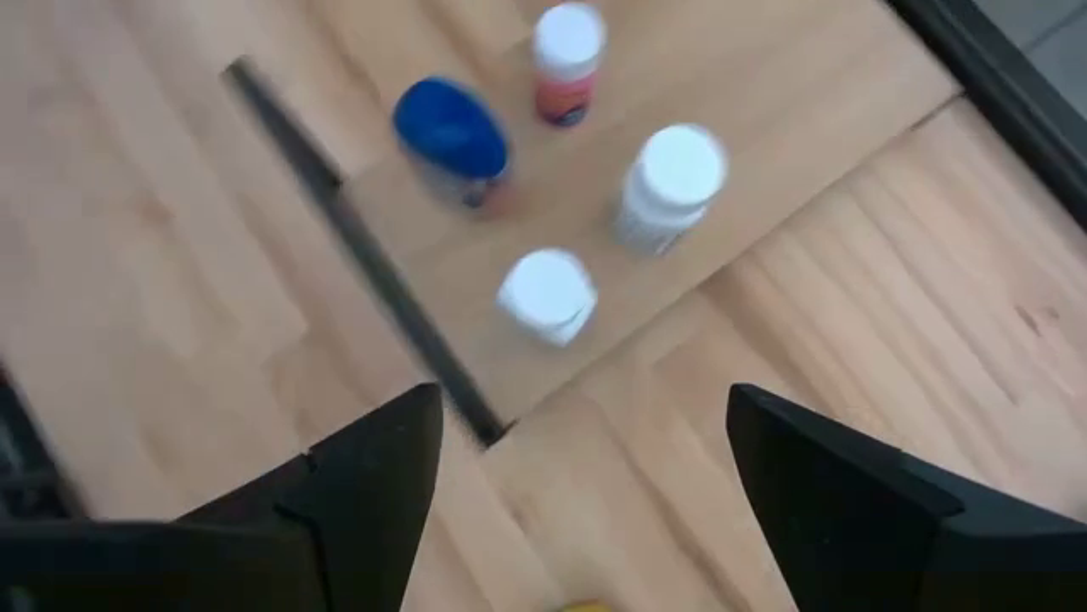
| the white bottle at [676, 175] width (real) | 4 centimetres |
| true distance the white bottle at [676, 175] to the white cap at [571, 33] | 11 centimetres |
